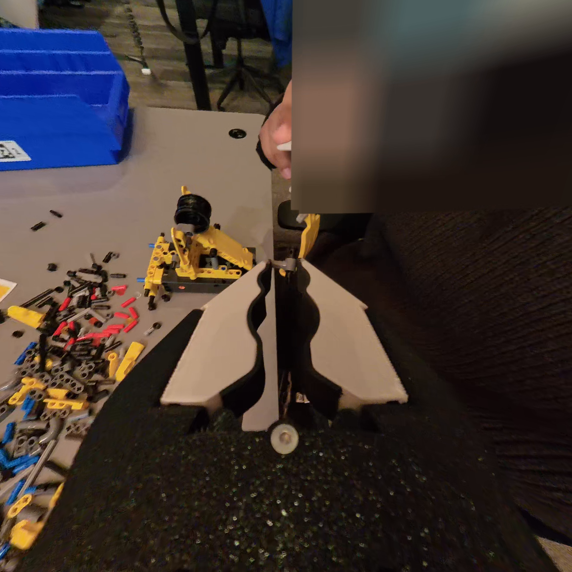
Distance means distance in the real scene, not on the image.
| Euclidean the spot at pixel (455, 291)–the spot at pixel (50, 358) | 15.3 inches. |
| the spot at pixel (164, 270) camera distance | 10.8 inches. |
| the spot at pixel (543, 464) z-depth | 5.8 inches. |
| depth of the spot at pixel (455, 291) | 7.8 inches. |
| farther from viewpoint the spot at pixel (50, 358) vs the spot at pixel (47, 8) | The spot at pixel (47, 8). |
